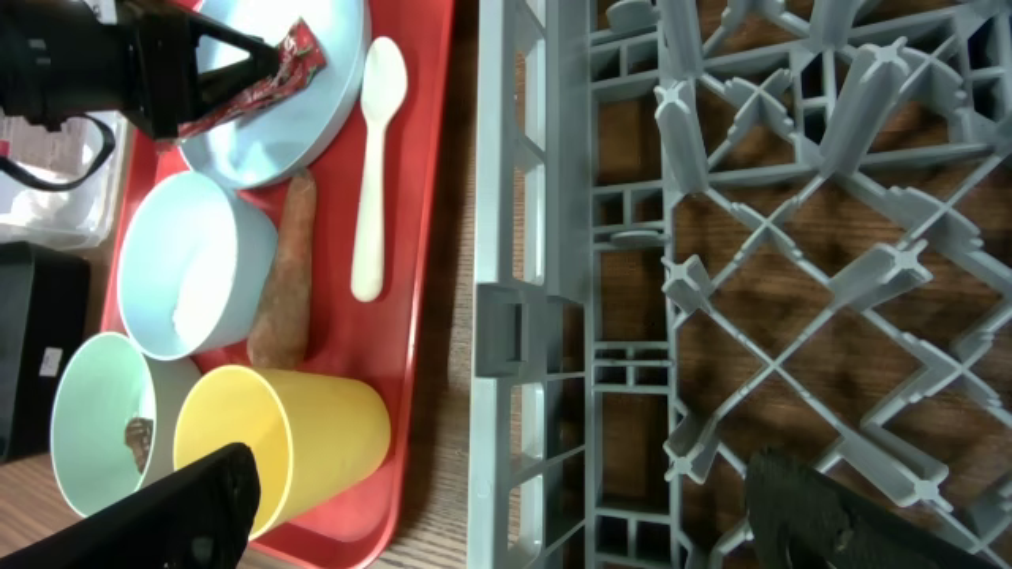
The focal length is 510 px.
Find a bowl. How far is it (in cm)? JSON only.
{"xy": [198, 250], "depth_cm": 35.9}
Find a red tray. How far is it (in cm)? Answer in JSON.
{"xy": [364, 334], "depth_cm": 30.2}
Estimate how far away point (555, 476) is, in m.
0.20
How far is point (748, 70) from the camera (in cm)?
22.0
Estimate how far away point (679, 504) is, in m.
0.20
